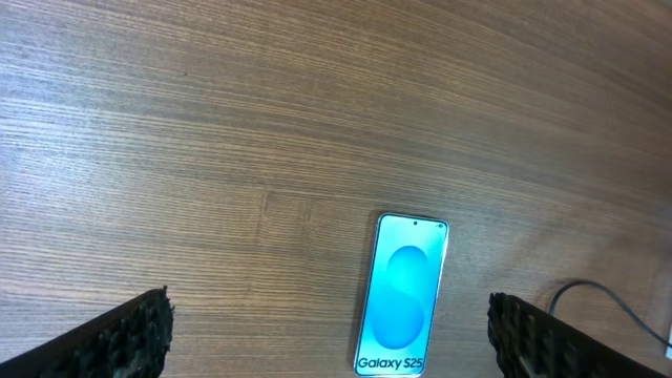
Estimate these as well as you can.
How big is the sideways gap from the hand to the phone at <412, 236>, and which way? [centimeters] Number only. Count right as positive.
6.8
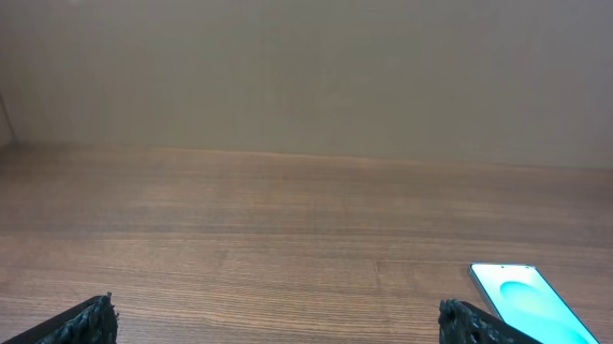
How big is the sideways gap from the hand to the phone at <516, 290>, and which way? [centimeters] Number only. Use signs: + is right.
22.8
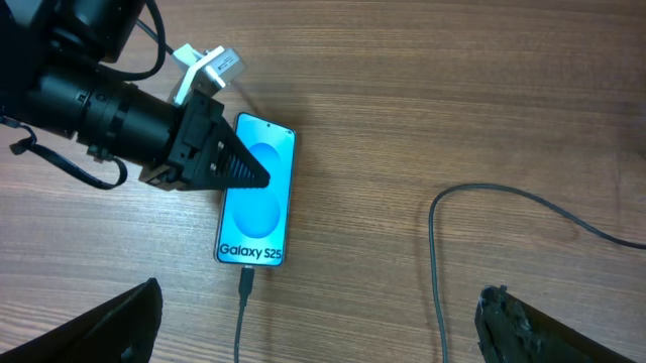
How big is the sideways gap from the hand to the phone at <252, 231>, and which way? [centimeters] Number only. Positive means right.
-6.7
